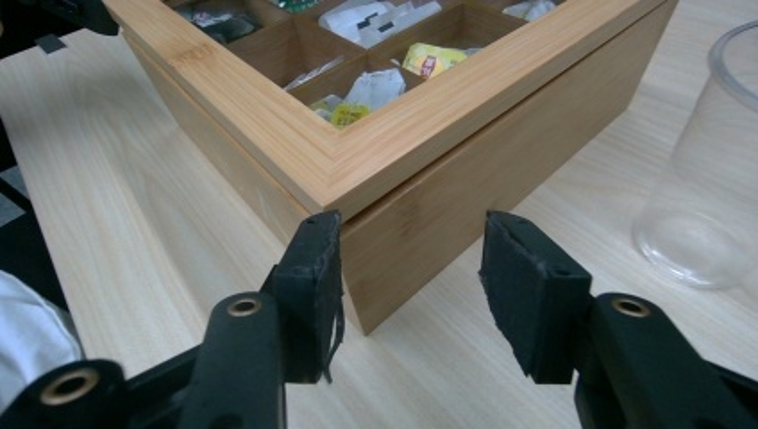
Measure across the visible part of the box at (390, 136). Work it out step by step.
True size ≈ 13.5 cm
Edge pixels: (390, 38), (390, 313)
Size in the image = 313 - 38 = 275 px
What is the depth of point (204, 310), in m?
0.195
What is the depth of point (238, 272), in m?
0.207
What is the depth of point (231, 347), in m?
0.057
